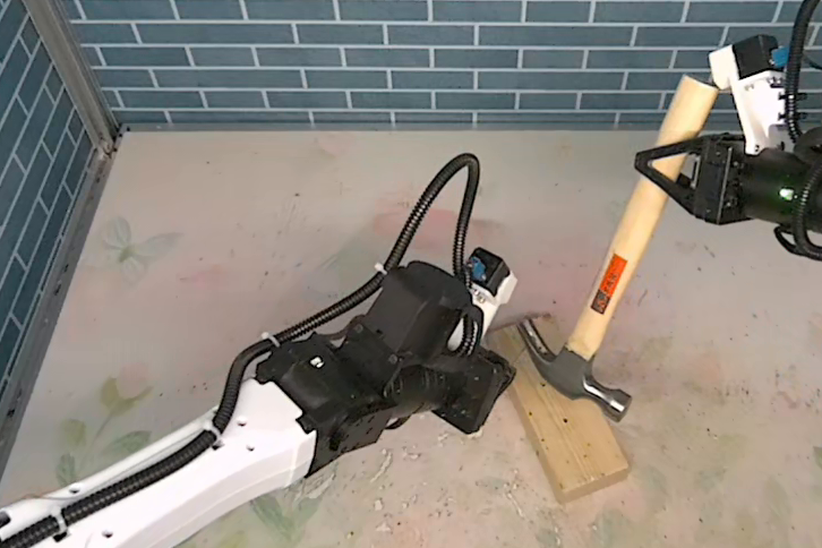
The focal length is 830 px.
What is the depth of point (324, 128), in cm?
126.6
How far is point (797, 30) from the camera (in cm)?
61.2
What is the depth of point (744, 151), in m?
0.645
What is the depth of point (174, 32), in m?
1.137
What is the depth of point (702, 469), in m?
0.912
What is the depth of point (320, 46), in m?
1.158
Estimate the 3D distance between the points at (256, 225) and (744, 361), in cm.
64.9
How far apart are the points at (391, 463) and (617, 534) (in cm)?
25.1
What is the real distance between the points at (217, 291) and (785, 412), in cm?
70.5
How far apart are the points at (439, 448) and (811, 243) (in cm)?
50.1
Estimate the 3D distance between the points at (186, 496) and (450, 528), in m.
0.443
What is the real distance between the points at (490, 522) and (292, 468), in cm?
39.4
